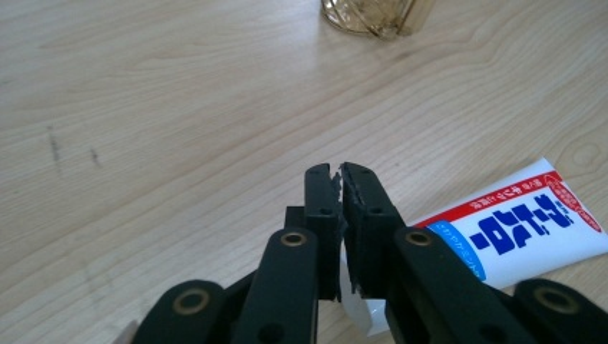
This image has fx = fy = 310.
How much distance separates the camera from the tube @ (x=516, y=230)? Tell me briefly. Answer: Depth: 156 millimeters.
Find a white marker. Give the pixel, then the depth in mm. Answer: I can't see the white marker here.
